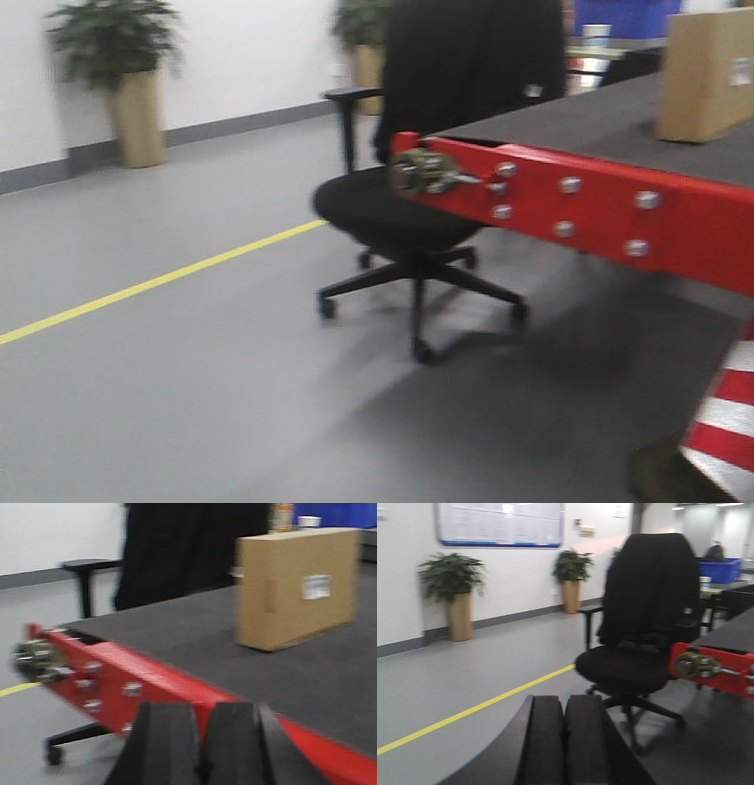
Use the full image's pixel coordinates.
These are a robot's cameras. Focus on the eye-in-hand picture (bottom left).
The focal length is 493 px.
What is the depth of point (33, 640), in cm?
67.8
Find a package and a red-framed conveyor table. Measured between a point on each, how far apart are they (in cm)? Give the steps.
Package: at (299, 588), depth ≈ 68.1 cm
Red-framed conveyor table: at (182, 685), depth ≈ 55.1 cm
Gap in the image plane ≈ 19.2 cm
Depth gap = 68.1 − 55.1 = 13.0 cm
Straight-line distance = √(gap in the image plane² + depth gap²) = √(19.2² + 13.0²) = 23.2 cm
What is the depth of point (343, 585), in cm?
75.6
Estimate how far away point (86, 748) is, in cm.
190.7
